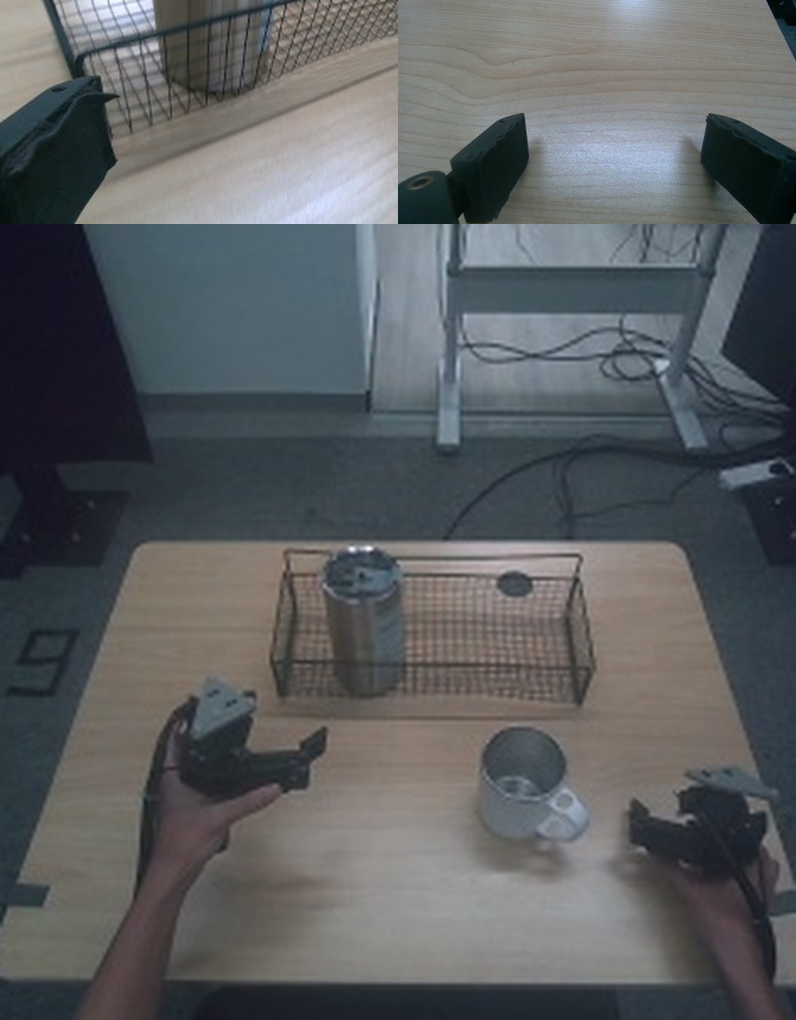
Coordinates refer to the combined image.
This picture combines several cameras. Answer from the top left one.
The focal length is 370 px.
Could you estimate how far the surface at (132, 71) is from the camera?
29.2 cm
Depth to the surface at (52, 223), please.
7.7 cm
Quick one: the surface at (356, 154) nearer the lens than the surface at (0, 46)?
yes
